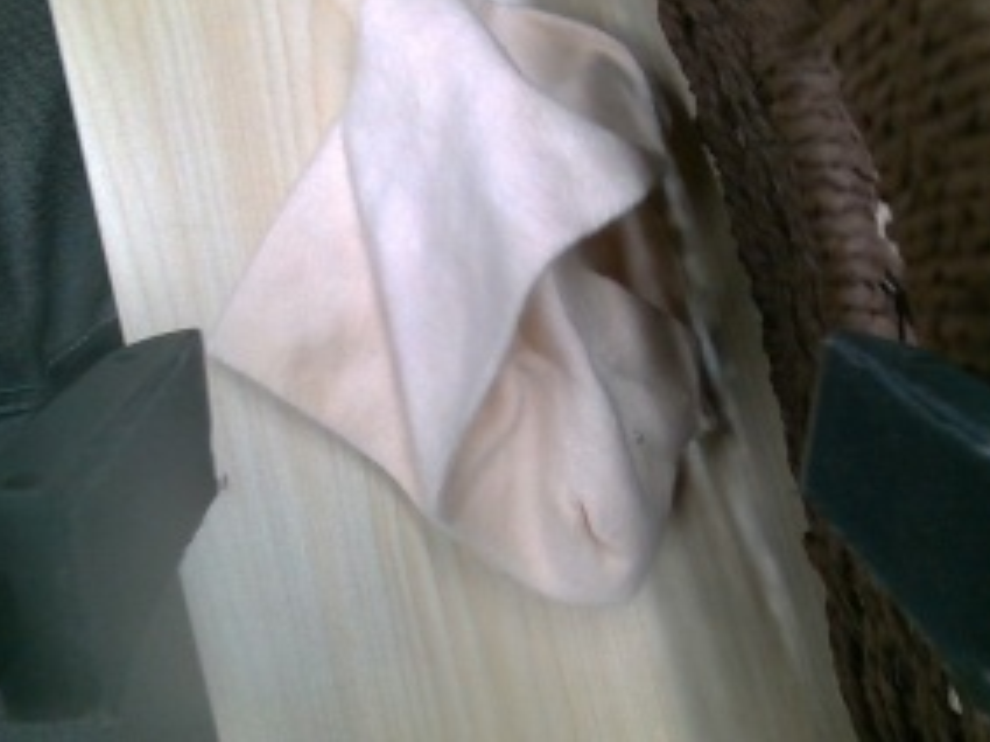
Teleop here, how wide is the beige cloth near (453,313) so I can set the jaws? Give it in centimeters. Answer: 10.0
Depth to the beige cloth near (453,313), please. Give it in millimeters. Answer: 146
